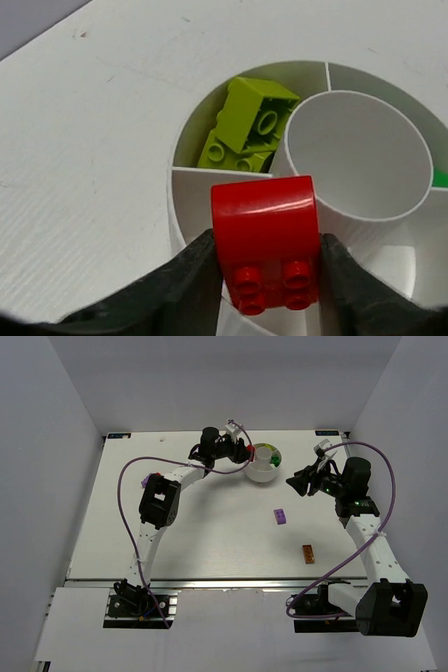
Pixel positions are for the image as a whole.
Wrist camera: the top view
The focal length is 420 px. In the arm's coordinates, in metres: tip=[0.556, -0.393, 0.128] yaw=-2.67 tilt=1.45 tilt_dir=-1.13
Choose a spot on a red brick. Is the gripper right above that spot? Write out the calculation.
Red brick: pixel (264, 228)
Going straight down, the gripper lands at: (271, 241)
Gap right in the image ≈ -0.005 m
Gap up in the image ≈ -0.006 m, after correcting for the viewing angle (in raw pixels, the point is above the landing spot)
Image right, in the arm's axes = (cos(yaw), sin(yaw)) = (cos(-2.67), sin(-2.67)) = (-0.891, -0.454)
Image up, in the arm's axes = (-sin(yaw), cos(yaw)) = (0.454, -0.891)
Move = gap right * image right + gap up * image up = -0.005 * (-0.891, -0.454) + (-0.006) * (0.454, -0.891) = (0.002, 0.008) m
Goal = tip + move = (0.556, -0.393) + (0.002, 0.008) = (0.558, -0.385) m
Length of the move = sqrt(0.002^2 + 0.008^2) = 0.008 m
Lined up (within 0.02 m)? 0.008 < 0.02, so yes
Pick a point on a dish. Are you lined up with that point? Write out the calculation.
Dish: pixel (438, 256)
Going straight down, the gripper lands at: (271, 241)
Gap right in the image ≈ 0.102 m
Gap up in the image ≈ 0.028 m, after correcting for the viewing angle (in raw pixels, the point is below the landing spot)
Image right, in the arm's axes = (cos(yaw), sin(yaw)) = (cos(-2.67), sin(-2.67)) = (-0.891, -0.454)
Image up, in the arm's axes = (-sin(yaw), cos(yaw)) = (0.454, -0.891)
Move = gap right * image right + gap up * image up = 0.102 * (-0.891, -0.454) + 0.028 * (0.454, -0.891) = (-0.078, -0.071) m
Goal = tip + move = (0.556, -0.393) + (-0.078, -0.071) = (0.478, -0.464) m
Length of the move = sqrt((-0.078)^2 + (-0.071)^2) = 0.105 m
Lined up (within 0.02 m)? 0.105 >= 0.02, so no
